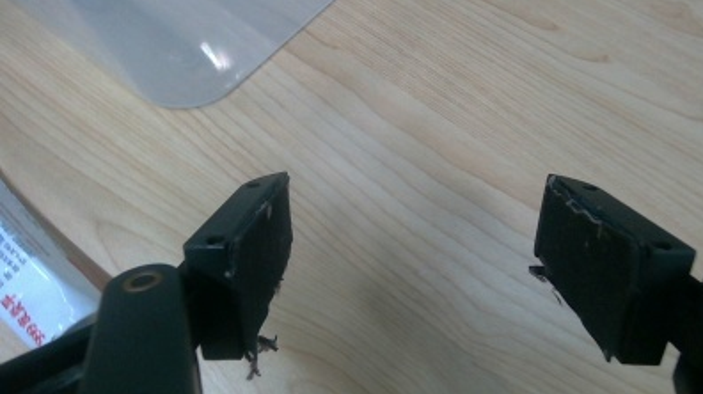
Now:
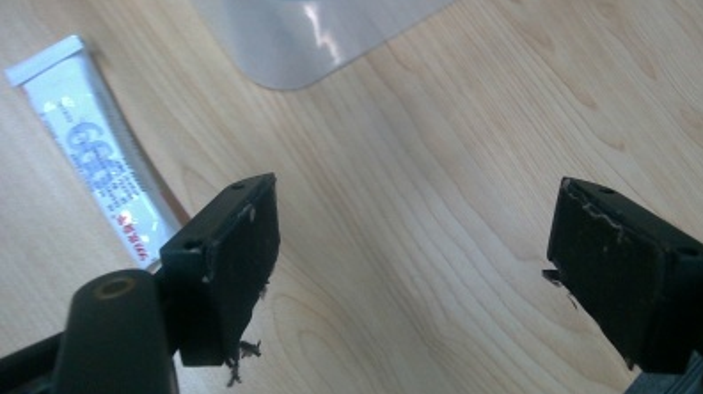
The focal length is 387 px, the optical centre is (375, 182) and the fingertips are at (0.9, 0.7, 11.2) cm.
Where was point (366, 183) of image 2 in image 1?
[326, 178]
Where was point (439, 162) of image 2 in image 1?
[405, 131]
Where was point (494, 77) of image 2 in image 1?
[435, 29]
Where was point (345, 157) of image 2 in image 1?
[291, 156]
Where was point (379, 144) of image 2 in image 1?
[328, 131]
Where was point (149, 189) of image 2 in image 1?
[44, 254]
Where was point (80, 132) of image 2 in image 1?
out of view
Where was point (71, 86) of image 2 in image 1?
out of view
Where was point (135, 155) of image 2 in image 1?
[29, 222]
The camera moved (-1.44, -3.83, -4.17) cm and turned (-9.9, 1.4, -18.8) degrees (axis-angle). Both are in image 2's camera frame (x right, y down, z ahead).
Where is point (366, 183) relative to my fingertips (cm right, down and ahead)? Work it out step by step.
In image 1: (326, 178)
Lens distortion: small
With the camera's turn undone = (326, 178) rotated by (9.9, -1.4, 18.8) degrees = (330, 94)
Parallax in y = 94 − 183 = -89 px
Pixels from centre = 94 − 182 = -88 px
Depth = (focal length × move down − pixels from centre × move ahead) ÷ parallax = (387 × (-3.83) − (-88) × (-4.17)) ÷ (-89) = (-1482.21 − 366.96) ÷ (-89) = -1849.17 ÷ (-89) = 20.8 cm
Right of the camera = (x − centre x) × depth ÷ focal length = (366 − 375) × 20.8 ÷ 387 = -0.5 cm
Down from the camera = (y − centre y) × depth ÷ focal length = (183 − 182) × 20.8 ÷ 387 = 0.1 cm
Offset = (right, down, depth) − fingertips = (-0.5, 0.1, 20.8) − (0.9, 0.7, 11.2) = (-1.4, -0.6, 9.6) cm
Between the fingers? no
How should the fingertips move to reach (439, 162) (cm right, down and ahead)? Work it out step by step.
In image 1: (405, 131)
Lens distortion: small
With the camera's turn undone = (405, 131) rotated by (9.9, -1.4, 18.8) degrees = (423, 74)
Parallax in y = 74 − 162 = -88 px
Pixels from centre = 74 − 182 = -108 px
Depth = (focal length × move down − pixels from centre × move ahead) ÷ parallax = (387 × (-3.83) − (-108) × (-4.17)) ÷ (-88) = (-1482.21 − 450.36) ÷ (-88) = -1932.57 ÷ (-88) = 22.0 cm
Right of the camera = (x − centre x) × depth ÷ focal length = (439 − 375) × 22.0 ÷ 387 = 3.6 cm
Down from the camera = (y − centre y) × depth ÷ focal length = (162 − 182) × 22.0 ÷ 387 = -1.1 cm
Offset = (right, down, depth) − fingertips = (3.6, -1.1, 22.0) − (0.9, 0.7, 11.2) = (2.7, -1.8, 10.8) cm
Between the fingers? no
